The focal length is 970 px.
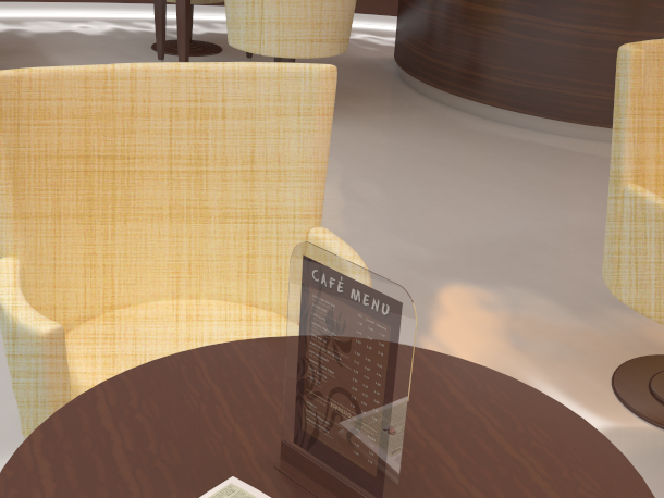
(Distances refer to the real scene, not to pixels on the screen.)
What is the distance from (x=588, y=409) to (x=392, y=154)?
2313 millimetres

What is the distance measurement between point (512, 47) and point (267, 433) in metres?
4.28

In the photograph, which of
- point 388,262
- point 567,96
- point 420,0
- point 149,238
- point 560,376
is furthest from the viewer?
point 420,0

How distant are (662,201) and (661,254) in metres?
0.14

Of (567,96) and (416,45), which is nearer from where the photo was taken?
(567,96)

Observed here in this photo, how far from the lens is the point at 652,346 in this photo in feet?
10.3

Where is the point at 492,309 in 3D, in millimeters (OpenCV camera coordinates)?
(553, 208, 3307)

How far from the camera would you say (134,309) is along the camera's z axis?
216 cm

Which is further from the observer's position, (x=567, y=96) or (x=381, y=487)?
(x=567, y=96)

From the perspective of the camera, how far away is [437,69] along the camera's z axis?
5.73 metres

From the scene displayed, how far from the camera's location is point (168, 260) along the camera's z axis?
2194mm

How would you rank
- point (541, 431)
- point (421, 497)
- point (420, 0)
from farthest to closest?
point (420, 0) > point (541, 431) > point (421, 497)

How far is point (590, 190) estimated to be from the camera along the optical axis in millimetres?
4512

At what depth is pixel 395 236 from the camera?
3852 millimetres

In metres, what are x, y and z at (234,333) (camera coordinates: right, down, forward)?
(-0.21, 0.18, 2.09)

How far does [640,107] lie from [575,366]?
0.89m

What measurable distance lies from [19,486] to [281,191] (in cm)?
103

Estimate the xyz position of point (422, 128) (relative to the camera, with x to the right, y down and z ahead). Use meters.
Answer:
(0.50, -0.65, 5.28)

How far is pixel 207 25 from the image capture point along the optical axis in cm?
745

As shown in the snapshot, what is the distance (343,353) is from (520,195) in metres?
3.35

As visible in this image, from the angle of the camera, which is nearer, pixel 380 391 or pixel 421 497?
pixel 380 391

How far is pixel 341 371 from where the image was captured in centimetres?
118

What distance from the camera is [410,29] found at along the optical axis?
235 inches
